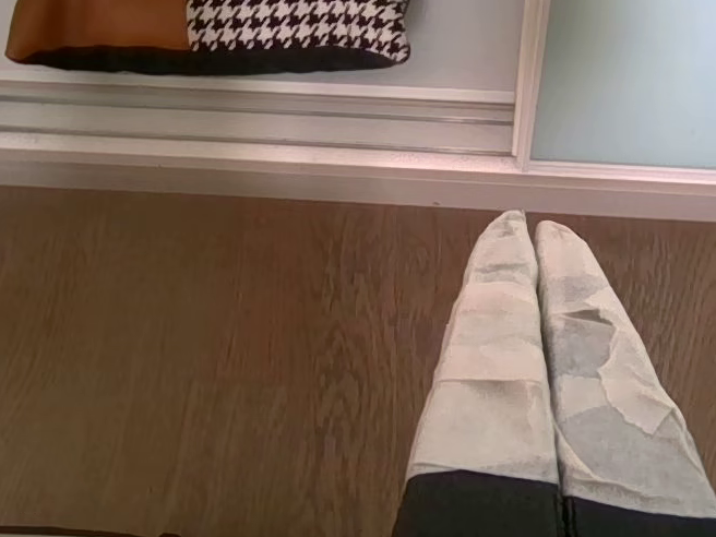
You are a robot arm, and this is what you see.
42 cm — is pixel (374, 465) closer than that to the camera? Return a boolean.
false

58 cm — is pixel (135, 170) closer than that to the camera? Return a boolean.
false

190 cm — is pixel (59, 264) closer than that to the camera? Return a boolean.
true

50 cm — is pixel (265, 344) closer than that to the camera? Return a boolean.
false

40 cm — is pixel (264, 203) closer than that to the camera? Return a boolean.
false

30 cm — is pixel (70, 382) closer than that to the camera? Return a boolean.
false

